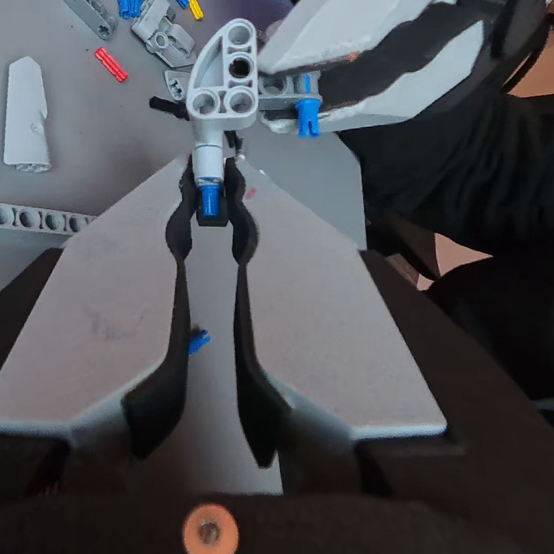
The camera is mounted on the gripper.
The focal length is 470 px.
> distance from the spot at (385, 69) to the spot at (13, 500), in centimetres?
About 13 centimetres.
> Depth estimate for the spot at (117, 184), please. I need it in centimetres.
The spot at (117, 184) sits about 17 centimetres away.
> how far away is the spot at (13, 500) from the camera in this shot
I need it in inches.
2 inches from the camera.
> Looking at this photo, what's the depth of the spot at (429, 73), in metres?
Somewhere near 0.15 metres.
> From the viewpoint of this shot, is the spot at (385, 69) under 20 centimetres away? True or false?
True
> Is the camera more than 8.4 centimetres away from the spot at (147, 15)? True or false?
True
